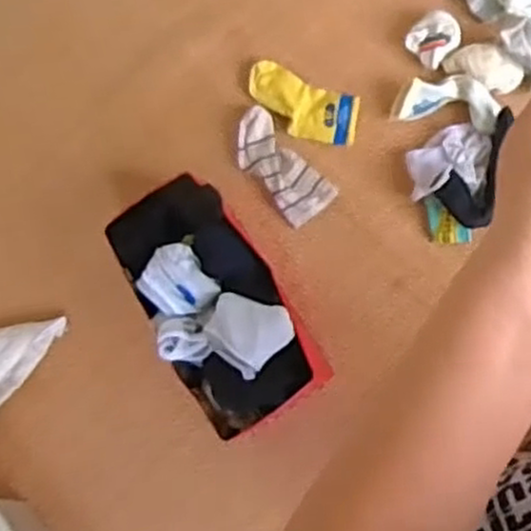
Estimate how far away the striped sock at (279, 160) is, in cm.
91.6
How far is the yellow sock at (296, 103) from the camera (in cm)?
93.7
